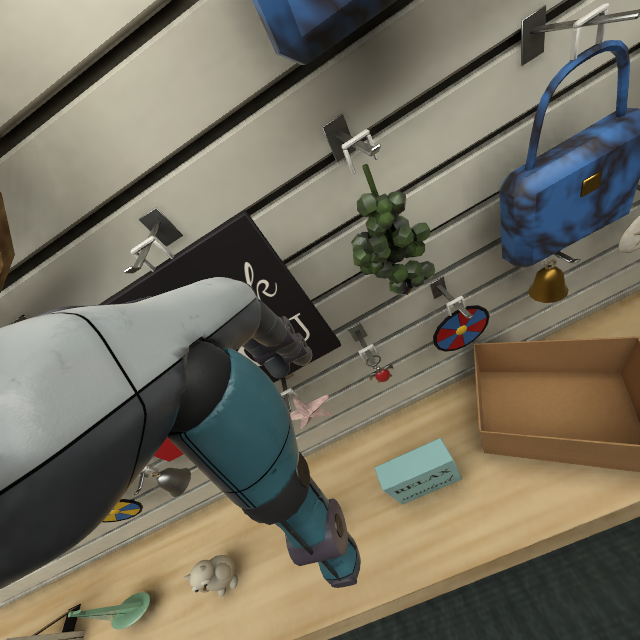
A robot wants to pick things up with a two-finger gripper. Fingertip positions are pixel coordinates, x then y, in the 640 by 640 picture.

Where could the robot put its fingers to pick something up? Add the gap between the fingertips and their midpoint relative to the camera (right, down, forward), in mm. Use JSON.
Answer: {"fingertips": [[199, 599], [209, 554]], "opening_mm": 69, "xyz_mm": [-235, 522, 587]}

